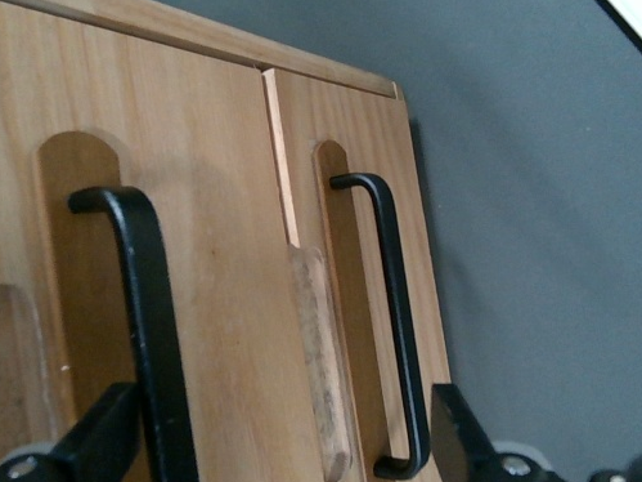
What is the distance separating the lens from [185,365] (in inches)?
7.02

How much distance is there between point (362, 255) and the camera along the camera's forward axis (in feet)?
0.883

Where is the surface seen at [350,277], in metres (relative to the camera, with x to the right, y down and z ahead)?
(0.015, 0.019, 0.258)

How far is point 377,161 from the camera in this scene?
0.992 feet

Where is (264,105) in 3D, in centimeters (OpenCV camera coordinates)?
(-2.6, -6.3, 22.9)

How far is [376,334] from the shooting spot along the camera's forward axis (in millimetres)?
271

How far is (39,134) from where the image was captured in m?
0.146

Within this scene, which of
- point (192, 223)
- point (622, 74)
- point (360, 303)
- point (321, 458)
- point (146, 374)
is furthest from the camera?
point (622, 74)

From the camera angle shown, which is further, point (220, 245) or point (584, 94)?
point (584, 94)

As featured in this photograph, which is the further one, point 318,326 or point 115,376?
point 318,326

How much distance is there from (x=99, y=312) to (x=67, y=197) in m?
0.037

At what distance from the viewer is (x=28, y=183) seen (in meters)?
0.143

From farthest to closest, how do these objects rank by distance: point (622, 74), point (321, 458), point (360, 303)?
point (622, 74) > point (360, 303) > point (321, 458)

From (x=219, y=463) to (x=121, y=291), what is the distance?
7.6cm

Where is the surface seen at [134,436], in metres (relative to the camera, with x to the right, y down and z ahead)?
(-0.052, 0.054, 0.137)

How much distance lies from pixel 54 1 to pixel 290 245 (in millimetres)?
132

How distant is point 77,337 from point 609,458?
337 millimetres

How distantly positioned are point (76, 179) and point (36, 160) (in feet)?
0.042

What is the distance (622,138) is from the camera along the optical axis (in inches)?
11.92

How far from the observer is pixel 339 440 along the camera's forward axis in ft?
0.797

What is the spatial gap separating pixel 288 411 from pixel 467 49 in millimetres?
276

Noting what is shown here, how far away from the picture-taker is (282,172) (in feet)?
0.760

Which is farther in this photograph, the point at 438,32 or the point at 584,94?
the point at 438,32
